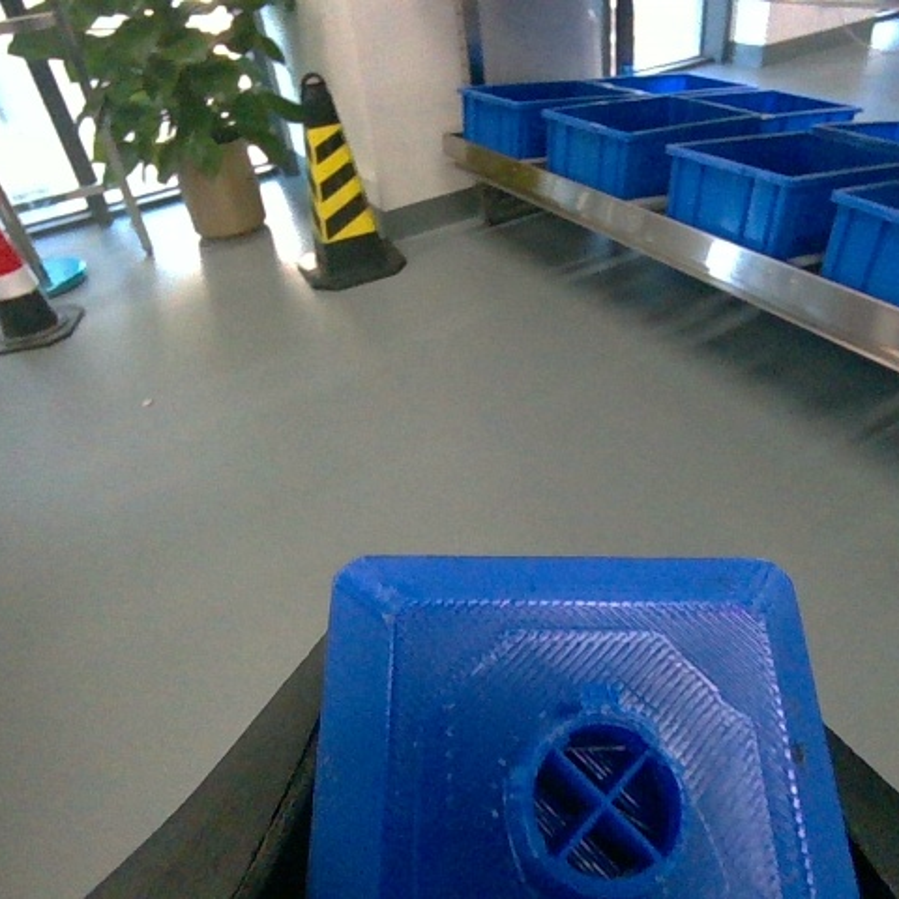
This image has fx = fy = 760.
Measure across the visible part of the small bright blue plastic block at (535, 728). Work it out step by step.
Actual size ≈ 4.7 cm
Opposite edges: (321, 728), (821, 728)
Apparent size = 821 − 321 = 500 px
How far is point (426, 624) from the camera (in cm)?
7.0
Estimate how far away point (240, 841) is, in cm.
6.3
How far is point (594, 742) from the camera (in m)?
0.06
